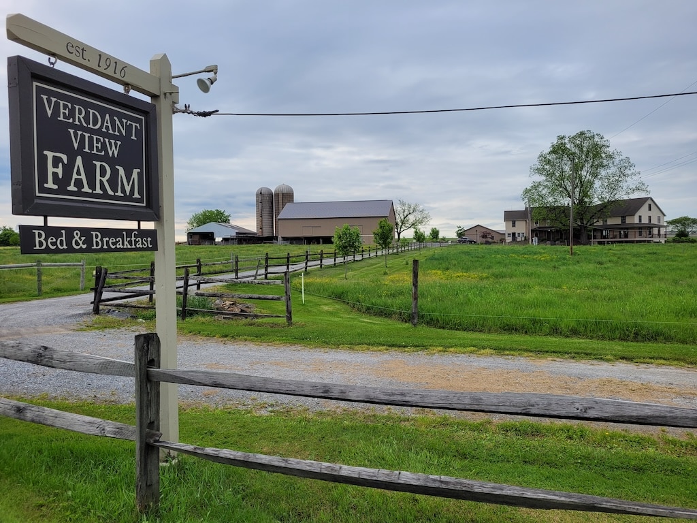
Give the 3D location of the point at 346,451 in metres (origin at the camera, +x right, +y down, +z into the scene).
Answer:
(-0.02, 1.85, 4.44)

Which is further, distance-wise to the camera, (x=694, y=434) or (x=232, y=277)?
(x=232, y=277)

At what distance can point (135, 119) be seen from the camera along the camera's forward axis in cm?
372

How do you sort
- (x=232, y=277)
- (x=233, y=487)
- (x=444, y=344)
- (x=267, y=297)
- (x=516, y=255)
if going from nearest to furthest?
(x=233, y=487), (x=444, y=344), (x=267, y=297), (x=232, y=277), (x=516, y=255)

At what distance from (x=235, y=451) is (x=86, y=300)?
16.3 meters

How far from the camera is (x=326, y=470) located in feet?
9.63

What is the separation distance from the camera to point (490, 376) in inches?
289

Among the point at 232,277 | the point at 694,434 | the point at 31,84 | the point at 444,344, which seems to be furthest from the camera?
the point at 232,277

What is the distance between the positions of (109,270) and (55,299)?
24.4ft

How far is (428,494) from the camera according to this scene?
9.21 ft

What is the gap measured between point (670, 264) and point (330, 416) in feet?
92.9

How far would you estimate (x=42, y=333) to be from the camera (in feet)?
35.5

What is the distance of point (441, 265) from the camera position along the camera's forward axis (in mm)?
29234

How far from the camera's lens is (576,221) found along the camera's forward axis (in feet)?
208

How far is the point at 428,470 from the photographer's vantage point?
4016mm

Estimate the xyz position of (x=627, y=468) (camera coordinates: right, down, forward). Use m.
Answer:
(2.59, 1.93, 4.23)

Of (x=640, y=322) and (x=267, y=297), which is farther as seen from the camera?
(x=267, y=297)

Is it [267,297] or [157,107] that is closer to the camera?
[157,107]

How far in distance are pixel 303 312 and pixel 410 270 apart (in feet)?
52.0

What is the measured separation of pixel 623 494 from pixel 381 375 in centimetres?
406

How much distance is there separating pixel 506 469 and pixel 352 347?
561 cm

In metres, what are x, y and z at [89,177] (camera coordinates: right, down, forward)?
(-1.91, -0.62, 3.35)

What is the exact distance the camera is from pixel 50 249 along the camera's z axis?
306cm
